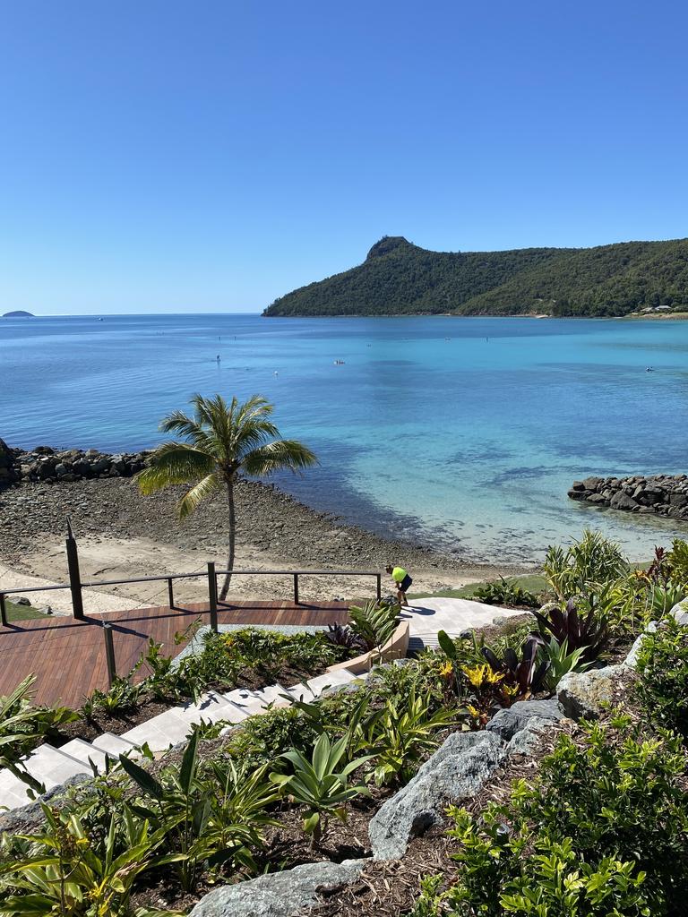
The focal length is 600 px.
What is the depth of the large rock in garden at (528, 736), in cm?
390.6
